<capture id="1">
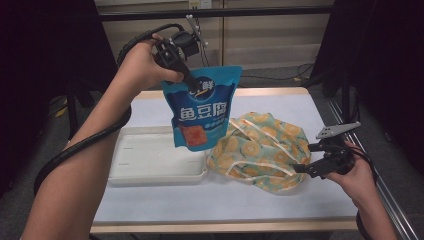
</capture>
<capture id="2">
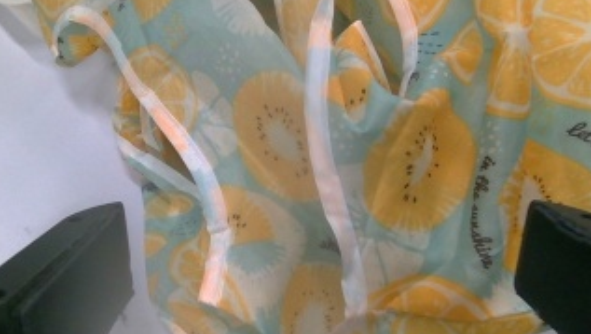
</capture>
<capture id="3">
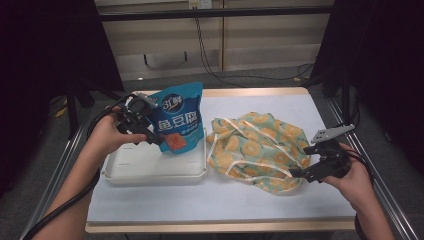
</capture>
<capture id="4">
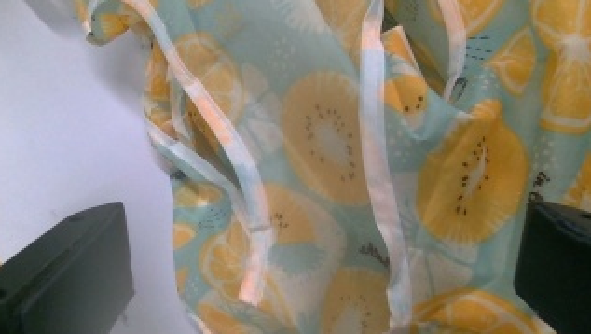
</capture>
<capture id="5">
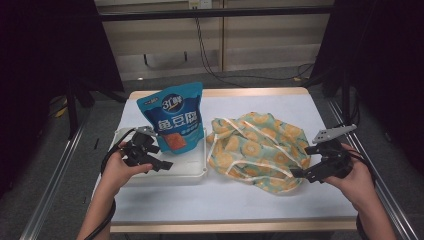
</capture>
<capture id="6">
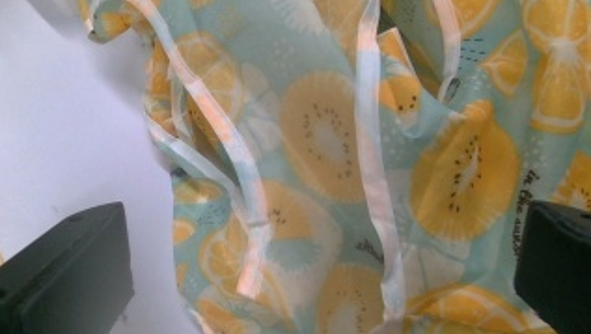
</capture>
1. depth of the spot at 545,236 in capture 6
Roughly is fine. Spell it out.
Eight centimetres.
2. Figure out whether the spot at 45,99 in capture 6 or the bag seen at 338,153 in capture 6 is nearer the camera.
The bag seen at 338,153 in capture 6.
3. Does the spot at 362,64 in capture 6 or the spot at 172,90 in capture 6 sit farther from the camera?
The spot at 172,90 in capture 6.
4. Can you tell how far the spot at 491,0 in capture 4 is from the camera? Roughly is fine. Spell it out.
Seventeen centimetres.
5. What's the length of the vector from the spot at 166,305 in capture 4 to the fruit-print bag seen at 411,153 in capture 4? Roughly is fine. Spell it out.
Fourteen centimetres.
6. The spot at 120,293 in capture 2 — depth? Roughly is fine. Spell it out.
Nine centimetres.
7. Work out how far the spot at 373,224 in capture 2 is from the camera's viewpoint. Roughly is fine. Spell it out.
Thirteen centimetres.
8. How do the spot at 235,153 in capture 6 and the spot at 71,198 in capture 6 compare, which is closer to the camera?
The spot at 235,153 in capture 6.
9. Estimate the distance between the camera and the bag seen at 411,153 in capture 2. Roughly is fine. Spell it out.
Thirteen centimetres.
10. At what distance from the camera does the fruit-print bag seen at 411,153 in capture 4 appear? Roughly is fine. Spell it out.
Twelve centimetres.
